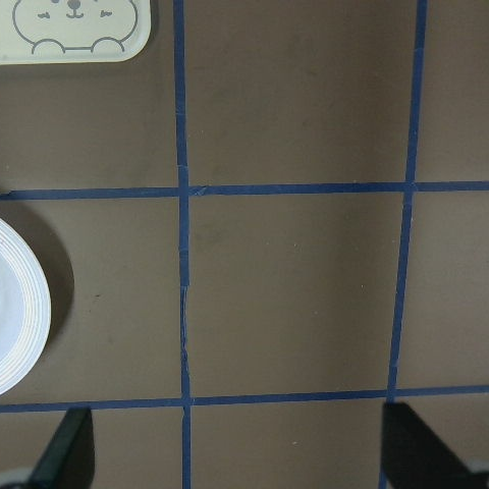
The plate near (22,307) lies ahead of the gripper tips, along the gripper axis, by 12.5 inches.
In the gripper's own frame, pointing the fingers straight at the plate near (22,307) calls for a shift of 7.5 inches left and 1.6 inches down.
